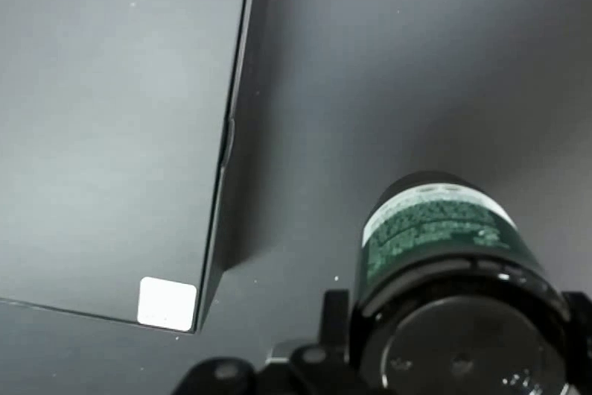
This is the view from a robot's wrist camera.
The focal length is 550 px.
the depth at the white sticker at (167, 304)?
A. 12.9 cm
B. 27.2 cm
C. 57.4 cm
B

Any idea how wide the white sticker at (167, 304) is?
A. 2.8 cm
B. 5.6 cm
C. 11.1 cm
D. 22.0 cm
A

